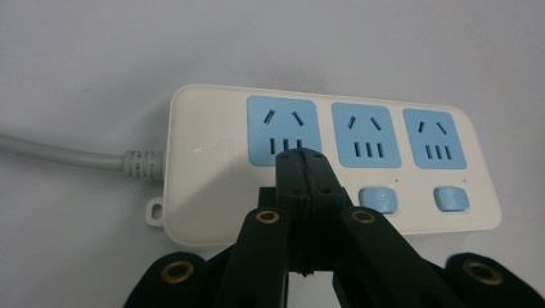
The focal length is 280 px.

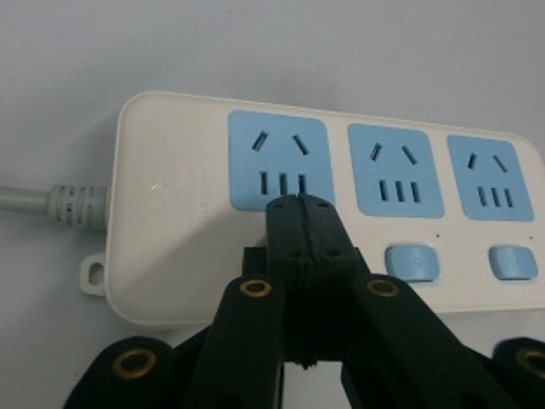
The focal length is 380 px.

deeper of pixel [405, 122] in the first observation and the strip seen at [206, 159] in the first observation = pixel [405, 122] in the first observation
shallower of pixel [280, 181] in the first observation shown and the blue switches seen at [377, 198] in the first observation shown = pixel [280, 181] in the first observation shown
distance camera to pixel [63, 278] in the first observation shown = 113mm
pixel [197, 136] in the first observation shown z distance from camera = 118mm
